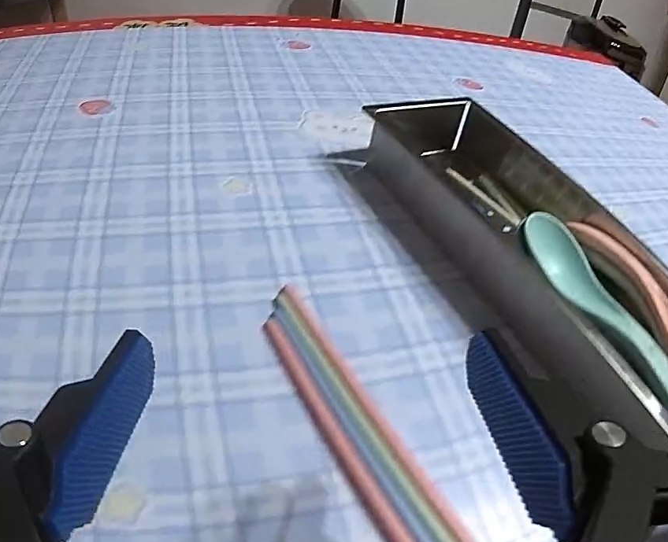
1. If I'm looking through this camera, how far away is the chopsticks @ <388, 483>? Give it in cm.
I'd say 17 cm.
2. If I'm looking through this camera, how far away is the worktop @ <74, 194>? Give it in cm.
I'd say 26 cm.
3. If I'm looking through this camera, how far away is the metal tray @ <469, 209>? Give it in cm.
I'd say 24 cm.
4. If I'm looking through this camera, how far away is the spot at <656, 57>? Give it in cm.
I'd say 165 cm.
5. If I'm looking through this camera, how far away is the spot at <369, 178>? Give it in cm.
I'd say 31 cm.
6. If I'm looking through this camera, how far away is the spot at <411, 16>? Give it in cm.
I'd say 130 cm.
